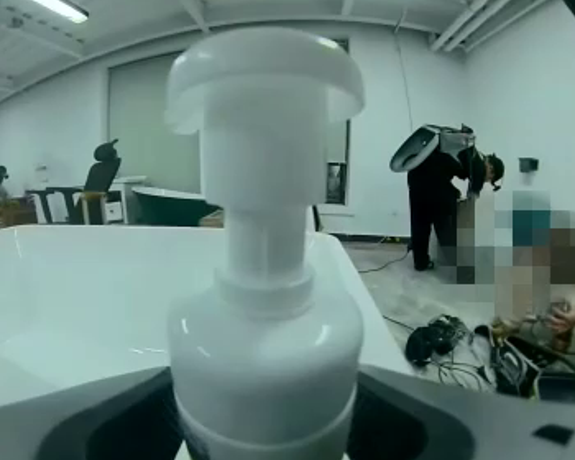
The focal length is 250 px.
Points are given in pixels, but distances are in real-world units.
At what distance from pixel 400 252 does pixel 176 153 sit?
308.9 centimetres

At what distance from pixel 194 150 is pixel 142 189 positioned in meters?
0.881

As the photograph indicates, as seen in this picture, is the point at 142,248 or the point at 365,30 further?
the point at 365,30

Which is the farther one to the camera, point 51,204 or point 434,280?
point 51,204

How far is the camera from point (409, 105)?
2.747 meters

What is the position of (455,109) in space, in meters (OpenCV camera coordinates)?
(2.138, -1.518, 2.700)

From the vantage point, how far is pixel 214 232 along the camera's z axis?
28.99 inches

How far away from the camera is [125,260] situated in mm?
724

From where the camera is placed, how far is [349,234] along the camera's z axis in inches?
124.91

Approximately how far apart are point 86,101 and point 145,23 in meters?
1.461

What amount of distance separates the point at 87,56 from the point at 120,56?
0.485 metres

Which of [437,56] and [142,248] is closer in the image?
[142,248]

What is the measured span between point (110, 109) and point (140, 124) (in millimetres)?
607

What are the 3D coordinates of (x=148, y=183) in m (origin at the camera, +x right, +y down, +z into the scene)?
(-1.916, -0.673, 3.105)

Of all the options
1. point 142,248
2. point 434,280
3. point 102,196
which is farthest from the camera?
point 434,280

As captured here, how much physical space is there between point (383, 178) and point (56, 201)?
4601 millimetres

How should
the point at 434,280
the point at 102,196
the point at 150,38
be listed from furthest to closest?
the point at 150,38
the point at 434,280
the point at 102,196

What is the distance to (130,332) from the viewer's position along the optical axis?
2.249ft

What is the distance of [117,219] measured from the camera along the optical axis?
2.662m

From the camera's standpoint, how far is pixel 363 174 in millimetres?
3008

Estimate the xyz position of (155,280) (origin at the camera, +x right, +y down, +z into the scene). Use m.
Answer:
(-0.418, 0.159, 0.709)

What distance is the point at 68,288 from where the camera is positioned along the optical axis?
2.355ft

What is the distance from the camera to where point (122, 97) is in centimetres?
288.6
